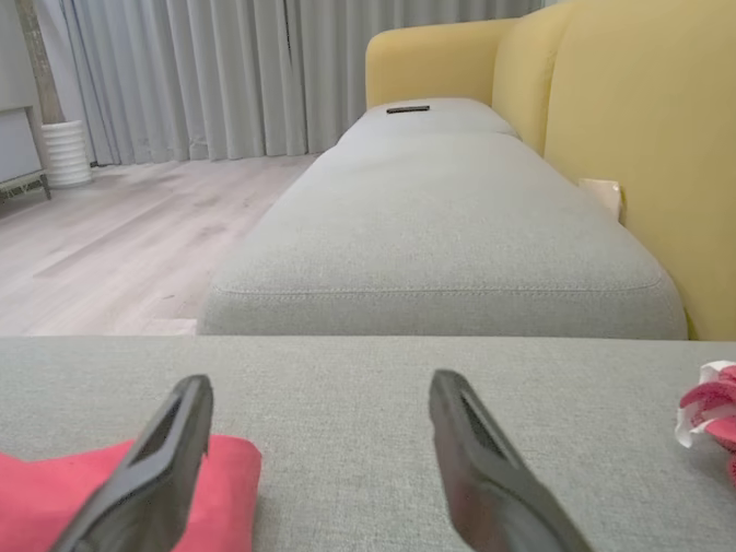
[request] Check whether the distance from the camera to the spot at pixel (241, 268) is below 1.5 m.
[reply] Yes.
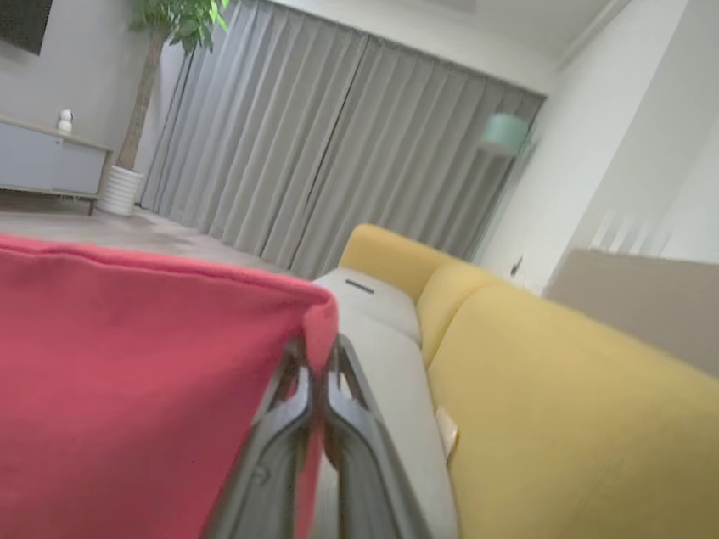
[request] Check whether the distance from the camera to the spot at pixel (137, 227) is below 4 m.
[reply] Yes.
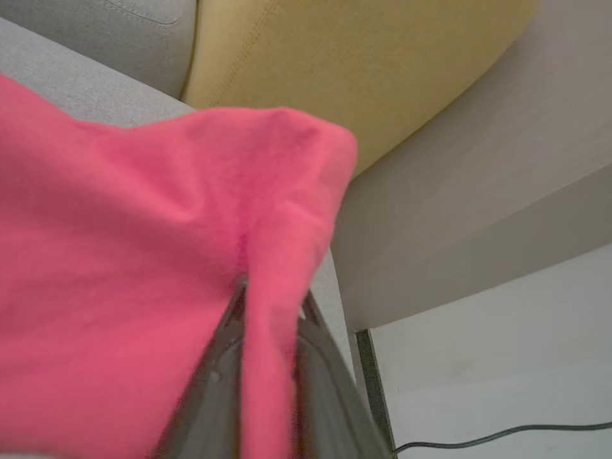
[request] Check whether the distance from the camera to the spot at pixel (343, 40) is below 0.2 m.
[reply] No.
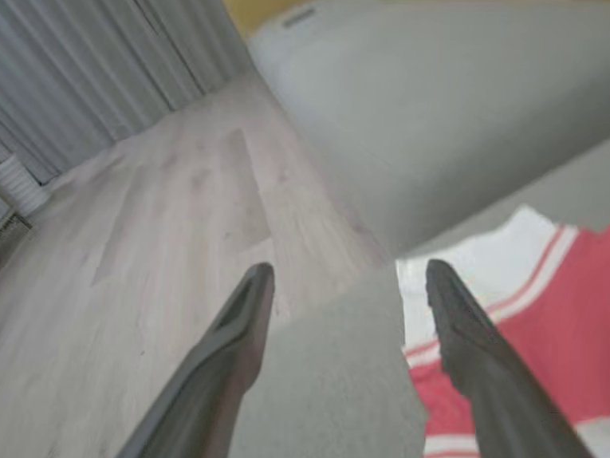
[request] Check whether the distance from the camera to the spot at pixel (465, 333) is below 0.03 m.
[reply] No.
